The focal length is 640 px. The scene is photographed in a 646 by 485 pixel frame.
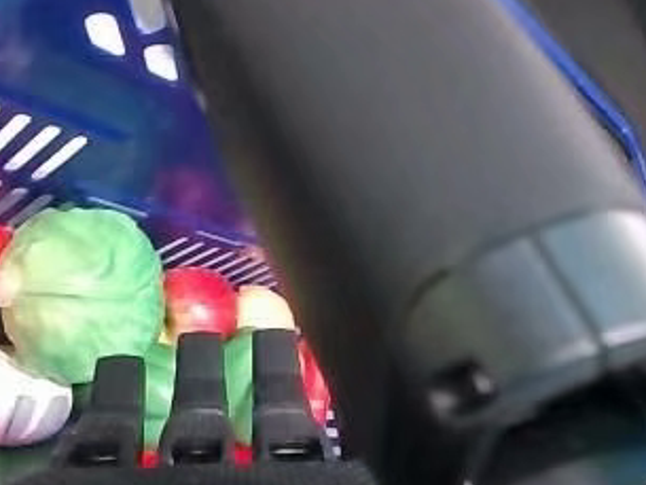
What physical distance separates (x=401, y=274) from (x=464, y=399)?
0.039ft

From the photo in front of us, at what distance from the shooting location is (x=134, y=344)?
332 millimetres

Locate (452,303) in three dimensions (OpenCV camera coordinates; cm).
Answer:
(1.1, 0.5, 5.5)

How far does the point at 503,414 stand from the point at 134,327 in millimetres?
303

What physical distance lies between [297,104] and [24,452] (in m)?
0.327

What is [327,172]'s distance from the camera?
63 millimetres

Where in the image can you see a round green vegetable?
(79, 280)

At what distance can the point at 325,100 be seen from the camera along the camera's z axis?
0.065 metres

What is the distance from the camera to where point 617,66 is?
0.479 metres

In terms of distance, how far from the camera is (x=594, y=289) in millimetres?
54

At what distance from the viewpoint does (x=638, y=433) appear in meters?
0.061

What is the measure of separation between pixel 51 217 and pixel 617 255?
0.319 meters

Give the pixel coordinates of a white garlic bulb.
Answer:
(9, 403)

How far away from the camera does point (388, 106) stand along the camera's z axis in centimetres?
6.2

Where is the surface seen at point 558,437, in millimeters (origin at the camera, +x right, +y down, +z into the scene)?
(21, 18, 60)

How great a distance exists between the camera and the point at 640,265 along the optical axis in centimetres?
5.5
